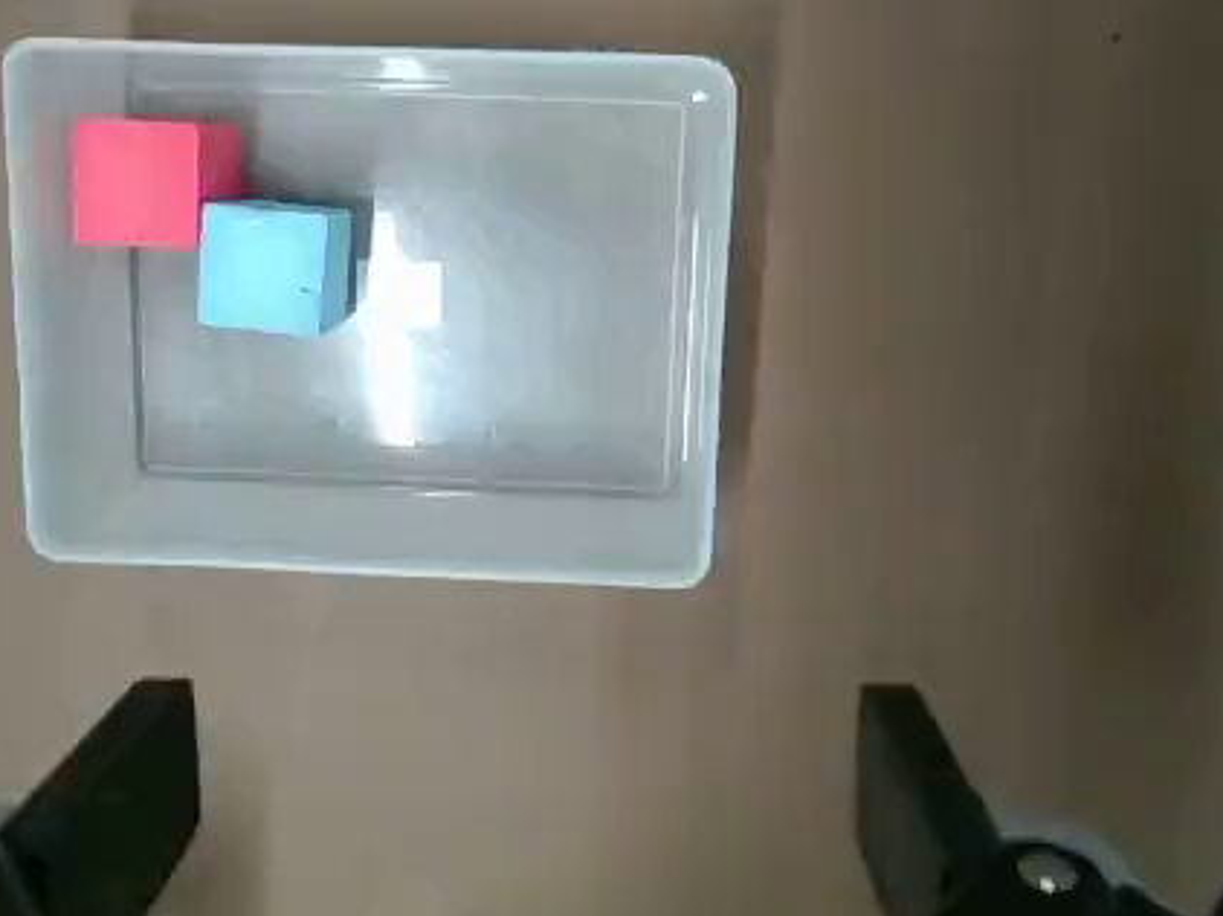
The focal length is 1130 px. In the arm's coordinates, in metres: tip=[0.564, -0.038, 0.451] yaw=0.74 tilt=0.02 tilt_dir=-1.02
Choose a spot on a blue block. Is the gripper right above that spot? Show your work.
Blue block: at (276, 262)
Going straight down, the gripper lands at: (594, 312)
Error right in the picture ≈ -0.152 m
Error up in the picture ≈ 0.033 m
Picture right, in the arm's axes = (cos(yaw), sin(yaw)) = (cos(0.74), sin(0.74)) = (0.738, 0.674)
Picture up, in the arm's axes = (-sin(yaw), cos(yaw)) = (-0.674, 0.738)
Move = error right × picture right + error up × picture up = -0.152 × (0.738, 0.674) + 0.033 × (-0.674, 0.738) = (-0.134, -0.078) m
Target = tip + move = (0.564, -0.038) + (-0.134, -0.078) = (0.430, -0.116) m
Length of the move = √((-0.134)² + (-0.078)²) = 0.155 m
Lined up (within 0.02 m)? 0.155 ≥ 0.02, so no
